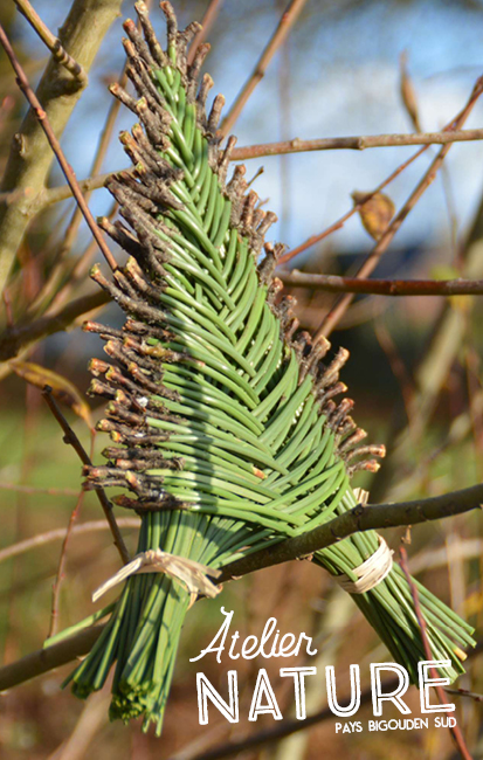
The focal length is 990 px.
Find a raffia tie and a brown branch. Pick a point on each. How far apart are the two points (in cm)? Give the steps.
Raffia tie: pixel (171, 568), depth ~ 24.6 cm
Brown branch: pixel (85, 461), depth ~ 33.6 cm
Offset across the image ~ 4.0 cm
Depth offset = 33.6 - 24.6 = 9.0 cm
Distance = sqrt(offset across the image**2 + depth offset**2) = sqrt(4.0**2 + 9.0**2) = 9.8 cm
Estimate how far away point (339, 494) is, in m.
0.296
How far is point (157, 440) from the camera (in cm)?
26.4
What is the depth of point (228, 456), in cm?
27.4
